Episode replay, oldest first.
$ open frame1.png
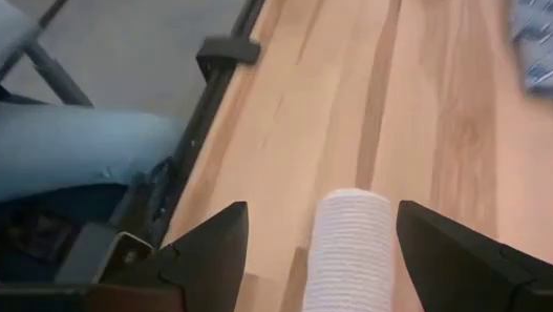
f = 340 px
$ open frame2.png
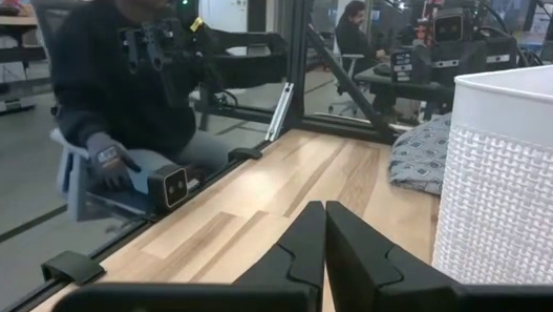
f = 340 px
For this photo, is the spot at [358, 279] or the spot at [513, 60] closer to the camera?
The spot at [358, 279] is closer.

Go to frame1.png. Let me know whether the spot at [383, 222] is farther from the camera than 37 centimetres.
no

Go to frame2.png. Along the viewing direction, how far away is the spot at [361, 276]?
It's 6.5 centimetres away.

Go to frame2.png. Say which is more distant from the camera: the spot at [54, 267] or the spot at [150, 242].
I think the spot at [150, 242].

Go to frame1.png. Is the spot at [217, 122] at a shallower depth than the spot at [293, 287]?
no

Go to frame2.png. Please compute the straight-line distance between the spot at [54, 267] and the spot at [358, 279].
36.3 centimetres or so.

